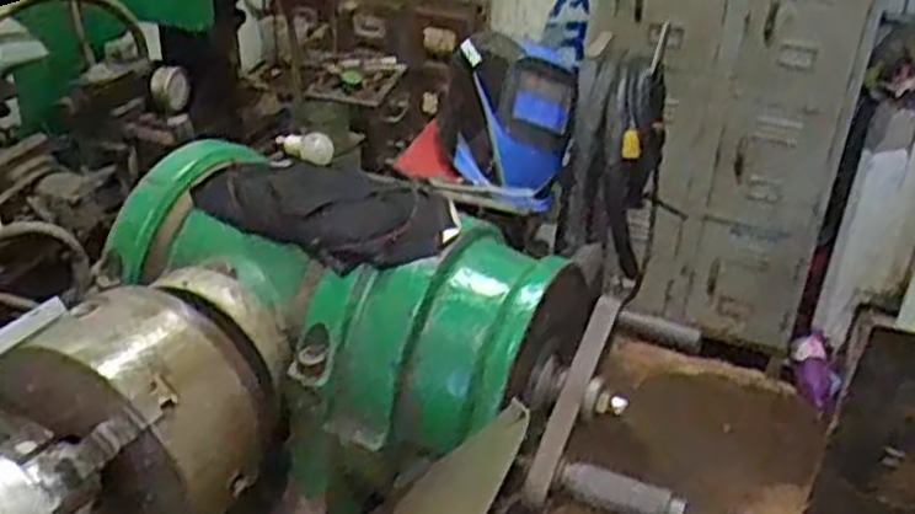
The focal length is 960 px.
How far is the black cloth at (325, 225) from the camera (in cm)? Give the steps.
Opposite edges: (199, 182), (442, 248)
True size ≈ 18.3 cm
Size in the image = √((442 - 199)² + (248 - 182)²) = 252 px
Distance = focal length · true size / size in the image = 960 · 18.3 / 252 = 69.7 cm
